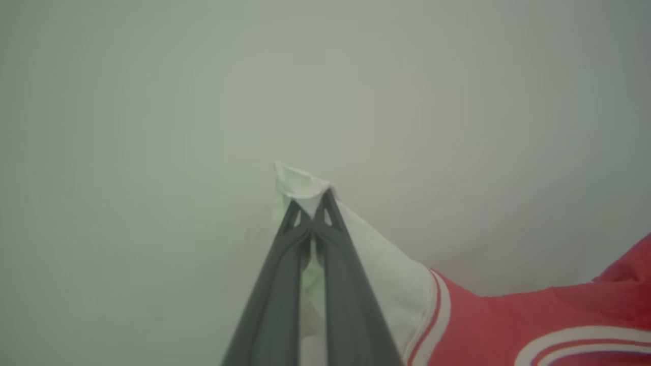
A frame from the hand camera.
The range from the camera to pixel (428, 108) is 259 millimeters.
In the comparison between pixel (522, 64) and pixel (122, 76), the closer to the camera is pixel (122, 76).
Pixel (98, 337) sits 287 millimeters from the camera.
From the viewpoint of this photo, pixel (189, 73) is 214 millimeters away.
